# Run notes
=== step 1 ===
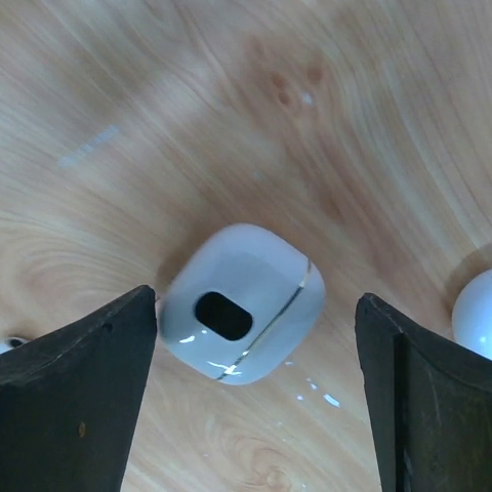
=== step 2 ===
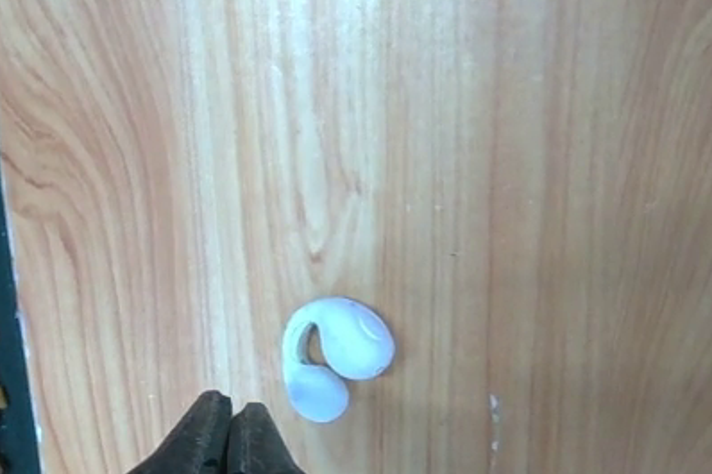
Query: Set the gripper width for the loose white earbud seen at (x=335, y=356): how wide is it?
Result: Approx. 28mm
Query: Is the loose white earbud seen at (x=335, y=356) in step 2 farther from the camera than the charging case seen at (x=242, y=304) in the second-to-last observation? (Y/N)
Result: Y
